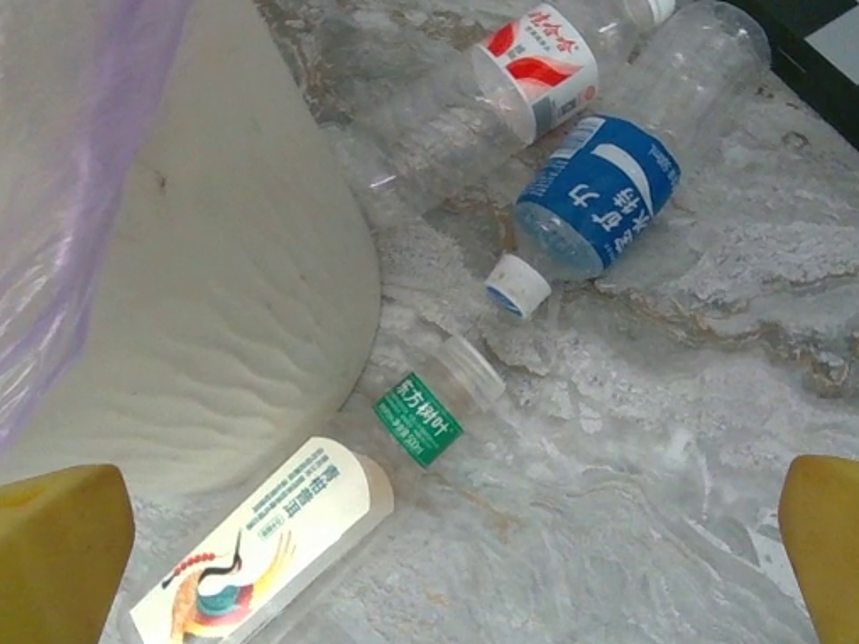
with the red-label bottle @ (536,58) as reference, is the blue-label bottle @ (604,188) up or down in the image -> Down
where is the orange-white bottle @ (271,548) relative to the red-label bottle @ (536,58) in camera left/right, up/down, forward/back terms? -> Left by 12.8 centimeters, then down by 24.0 centimeters, then back by 8.0 centimeters
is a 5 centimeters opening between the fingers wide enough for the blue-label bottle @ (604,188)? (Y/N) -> N
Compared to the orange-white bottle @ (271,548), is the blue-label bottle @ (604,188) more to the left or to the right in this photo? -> Right
